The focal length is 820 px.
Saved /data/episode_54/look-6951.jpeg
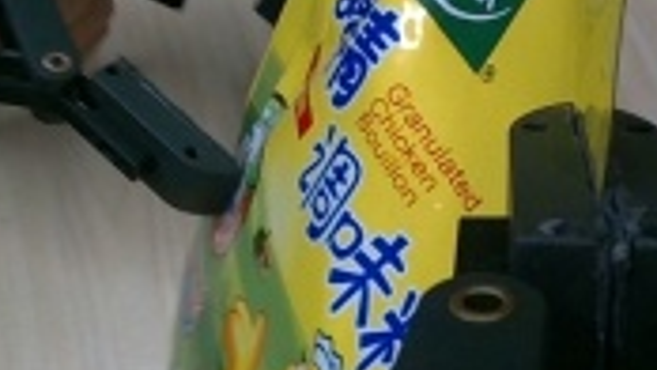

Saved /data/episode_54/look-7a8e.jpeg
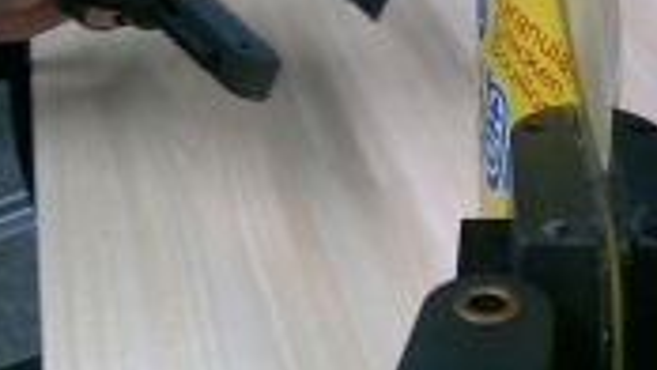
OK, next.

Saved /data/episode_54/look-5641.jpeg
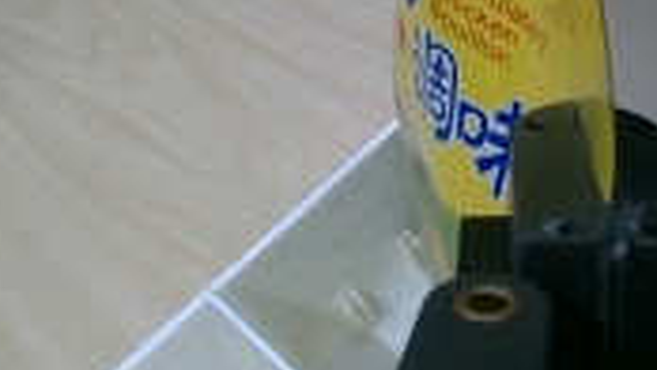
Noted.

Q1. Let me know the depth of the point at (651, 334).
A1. The depth is 75 mm.

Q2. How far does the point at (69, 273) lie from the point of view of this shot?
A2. I'd say 344 mm.

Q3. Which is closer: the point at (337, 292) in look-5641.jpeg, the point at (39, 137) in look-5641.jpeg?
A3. The point at (337, 292) in look-5641.jpeg, I think.

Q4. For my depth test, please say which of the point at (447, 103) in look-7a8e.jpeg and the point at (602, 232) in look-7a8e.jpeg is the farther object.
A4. That would be the point at (447, 103) in look-7a8e.jpeg.

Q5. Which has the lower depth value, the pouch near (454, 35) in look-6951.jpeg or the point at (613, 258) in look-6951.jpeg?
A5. That's the point at (613, 258) in look-6951.jpeg.

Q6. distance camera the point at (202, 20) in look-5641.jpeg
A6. 427 mm.

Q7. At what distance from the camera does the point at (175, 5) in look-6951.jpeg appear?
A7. About 270 mm from the camera.

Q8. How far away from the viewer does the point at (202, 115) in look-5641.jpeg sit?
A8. The camera is 376 mm from the point at (202, 115) in look-5641.jpeg.

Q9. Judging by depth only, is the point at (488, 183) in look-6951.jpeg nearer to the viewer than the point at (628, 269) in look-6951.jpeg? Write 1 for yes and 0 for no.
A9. 0

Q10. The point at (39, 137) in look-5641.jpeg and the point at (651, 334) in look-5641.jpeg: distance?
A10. I get 376 mm.

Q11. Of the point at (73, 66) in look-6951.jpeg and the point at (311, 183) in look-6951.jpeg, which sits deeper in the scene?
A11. The point at (73, 66) in look-6951.jpeg lies farther out.

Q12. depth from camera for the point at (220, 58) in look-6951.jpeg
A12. 338 mm or so.

